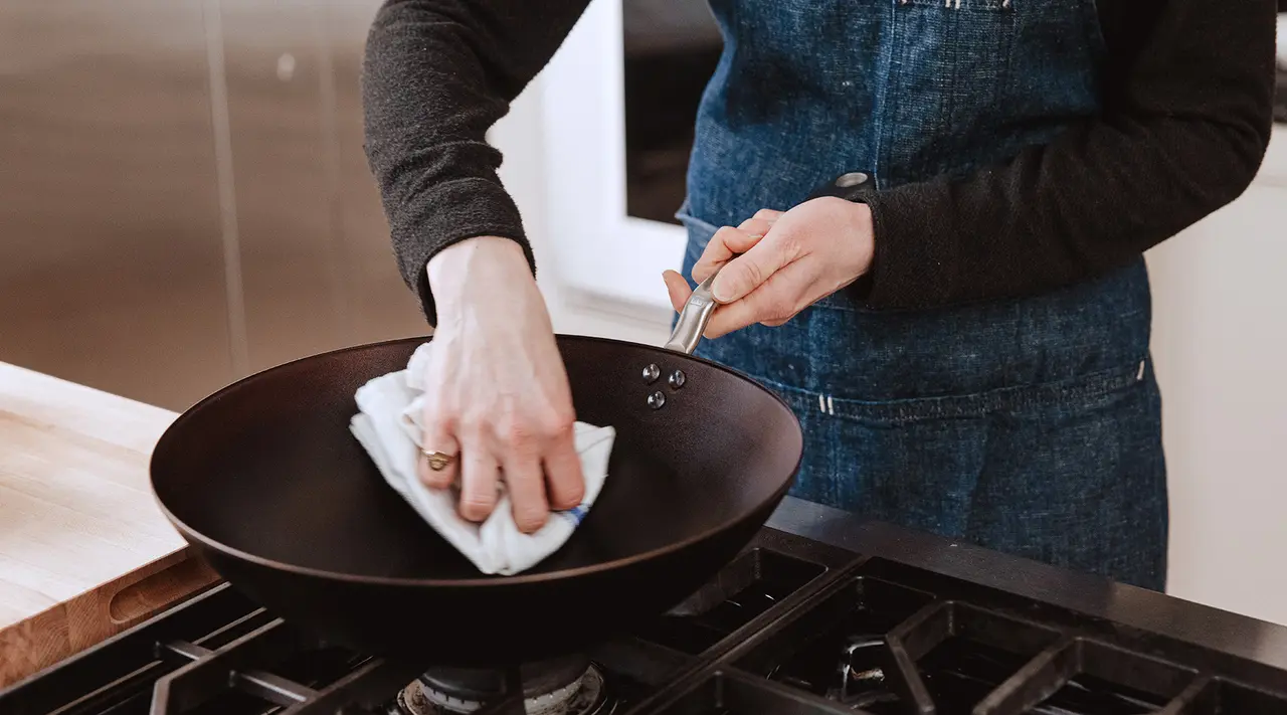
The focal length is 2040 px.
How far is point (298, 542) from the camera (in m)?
1.114
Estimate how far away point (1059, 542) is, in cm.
147.1
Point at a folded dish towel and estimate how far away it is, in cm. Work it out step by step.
Position in the image: (439, 505)
Opposite edges: (359, 412), (568, 536)
Apparent size = sqrt((568 - 359)**2 + (536 - 412)**2) = 243 px
True size ~ 13.2 cm
Depth = focal length * true size / apparent size = 2040 * 13.2 / 243 = 110.8 cm
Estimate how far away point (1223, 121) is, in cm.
136.1
